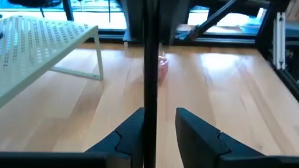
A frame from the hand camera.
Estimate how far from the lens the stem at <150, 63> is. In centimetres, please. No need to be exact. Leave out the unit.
8
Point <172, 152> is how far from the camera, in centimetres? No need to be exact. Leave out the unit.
31
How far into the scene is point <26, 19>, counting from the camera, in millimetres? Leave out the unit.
395
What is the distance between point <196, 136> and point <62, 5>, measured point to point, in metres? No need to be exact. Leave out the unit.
2.90
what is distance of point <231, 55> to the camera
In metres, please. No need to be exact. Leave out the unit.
0.56
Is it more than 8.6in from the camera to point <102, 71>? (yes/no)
Yes.
